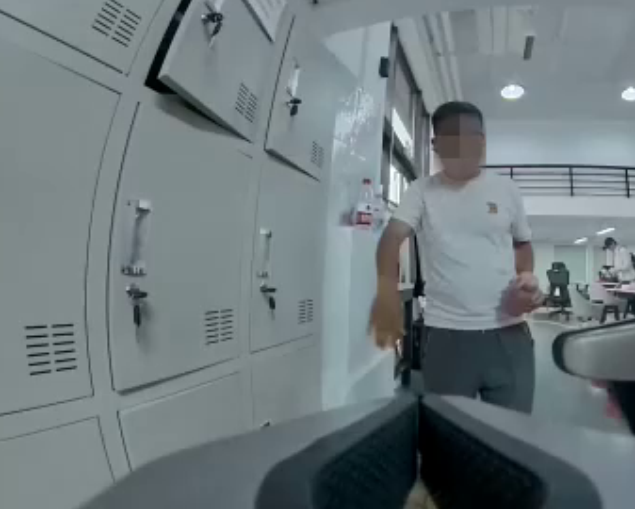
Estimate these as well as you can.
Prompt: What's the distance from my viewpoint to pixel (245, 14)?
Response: Roughly 524mm.

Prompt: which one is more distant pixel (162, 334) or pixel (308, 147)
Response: Pixel (308, 147).

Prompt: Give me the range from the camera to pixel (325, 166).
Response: Roughly 886mm.

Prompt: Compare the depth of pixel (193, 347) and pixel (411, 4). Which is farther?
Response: Pixel (411, 4).

